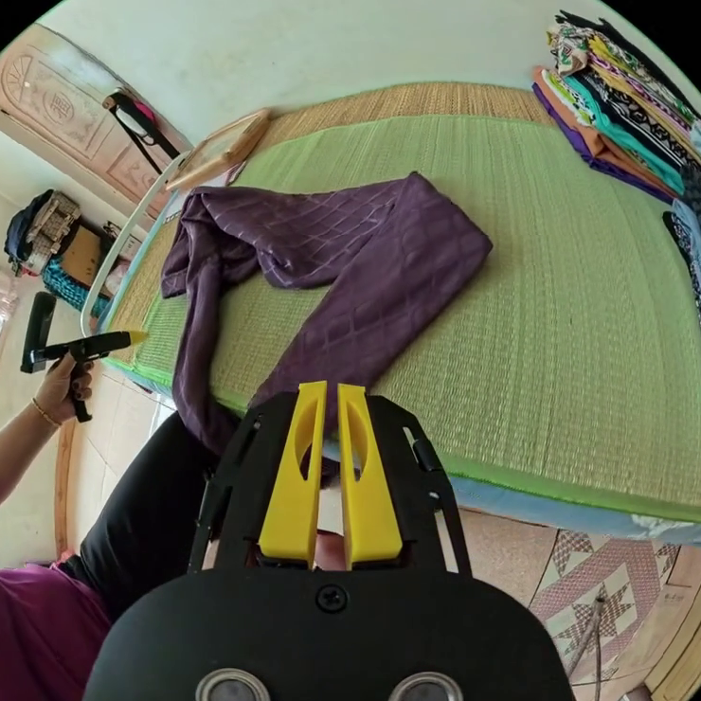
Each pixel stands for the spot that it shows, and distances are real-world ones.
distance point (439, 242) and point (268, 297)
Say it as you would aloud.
Twenty-seven centimetres

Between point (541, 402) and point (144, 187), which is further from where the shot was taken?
Point (144, 187)

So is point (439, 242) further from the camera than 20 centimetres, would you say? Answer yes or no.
Yes

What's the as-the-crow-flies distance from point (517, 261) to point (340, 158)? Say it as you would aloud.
Forty-five centimetres

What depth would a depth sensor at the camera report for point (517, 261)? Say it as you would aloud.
Thirty-one centimetres

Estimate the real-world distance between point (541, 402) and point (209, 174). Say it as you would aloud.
One hundred three centimetres

